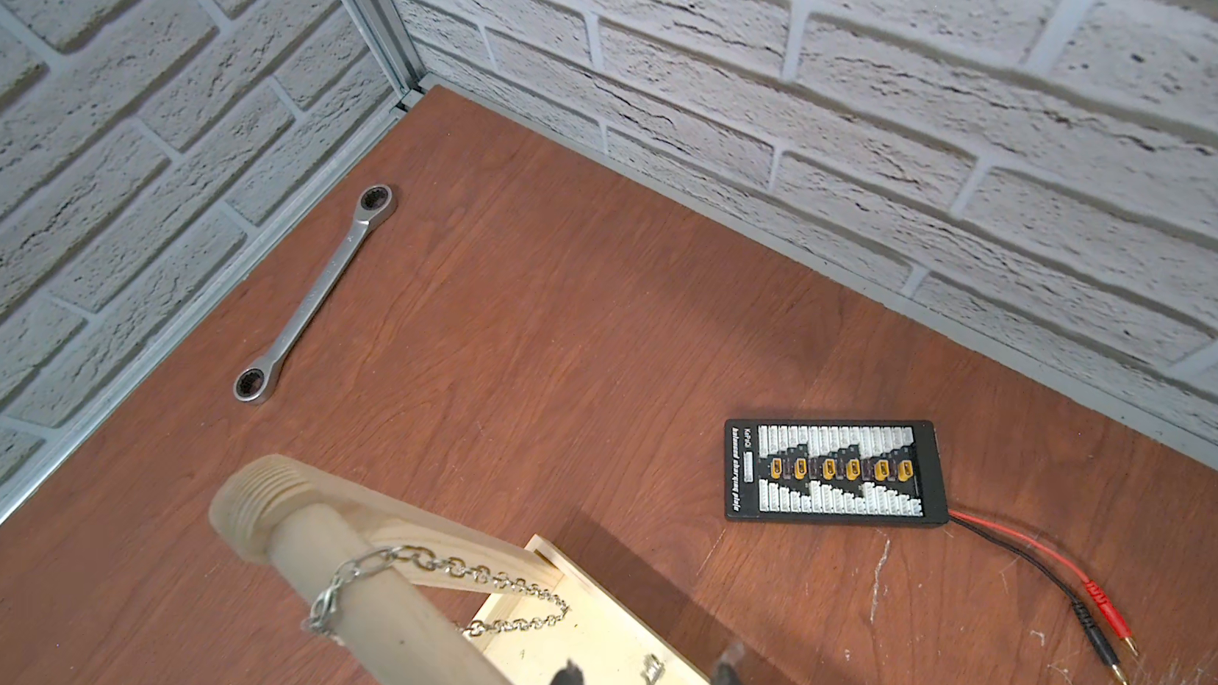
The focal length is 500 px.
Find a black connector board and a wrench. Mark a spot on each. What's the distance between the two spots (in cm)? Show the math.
Black connector board: at (806, 472), depth ≈ 34.0 cm
Wrench: at (257, 380), depth ≈ 43.1 cm
Difference in the image plane ≈ 45.3 cm
Depth difference = 43.1 - 34.0 = 9.1 cm
Total distance = √(difference in the image plane² + depth difference²) = √(45.3² + 9.1²) = 46.2 cm
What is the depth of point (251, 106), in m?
0.482
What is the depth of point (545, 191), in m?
0.469
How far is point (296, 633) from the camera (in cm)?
35.5
